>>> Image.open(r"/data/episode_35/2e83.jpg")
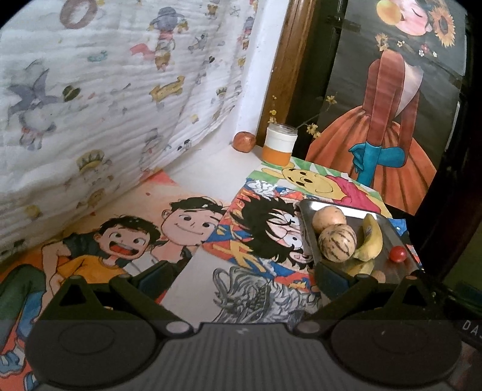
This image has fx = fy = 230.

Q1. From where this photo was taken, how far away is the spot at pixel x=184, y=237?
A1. 26.2 cm.

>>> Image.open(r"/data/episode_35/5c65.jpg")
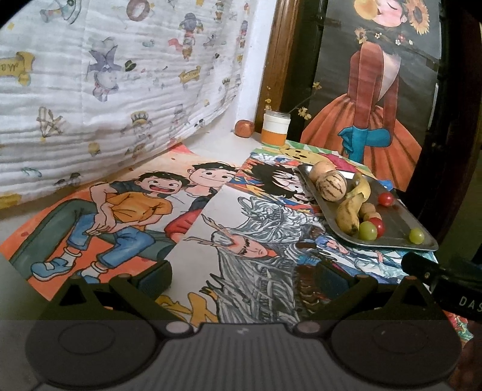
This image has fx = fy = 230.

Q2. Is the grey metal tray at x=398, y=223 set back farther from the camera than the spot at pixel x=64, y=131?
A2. Yes.

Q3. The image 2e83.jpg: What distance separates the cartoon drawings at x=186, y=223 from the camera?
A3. 28.7 cm.

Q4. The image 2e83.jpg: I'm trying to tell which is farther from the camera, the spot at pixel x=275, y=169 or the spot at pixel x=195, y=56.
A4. The spot at pixel x=275, y=169.

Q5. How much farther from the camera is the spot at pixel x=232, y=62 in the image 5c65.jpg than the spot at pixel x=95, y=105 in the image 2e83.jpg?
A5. 29.8 cm.

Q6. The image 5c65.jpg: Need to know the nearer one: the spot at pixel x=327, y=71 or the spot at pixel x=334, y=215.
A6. The spot at pixel x=334, y=215.

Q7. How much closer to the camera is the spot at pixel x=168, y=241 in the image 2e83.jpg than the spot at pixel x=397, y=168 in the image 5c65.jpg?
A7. 60.8 cm.

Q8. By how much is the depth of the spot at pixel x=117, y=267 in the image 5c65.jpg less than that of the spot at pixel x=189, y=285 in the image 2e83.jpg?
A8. 4.4 cm.

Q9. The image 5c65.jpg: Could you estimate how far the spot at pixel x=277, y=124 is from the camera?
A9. 62.4 cm.

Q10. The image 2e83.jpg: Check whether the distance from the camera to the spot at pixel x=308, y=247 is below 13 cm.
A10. No.

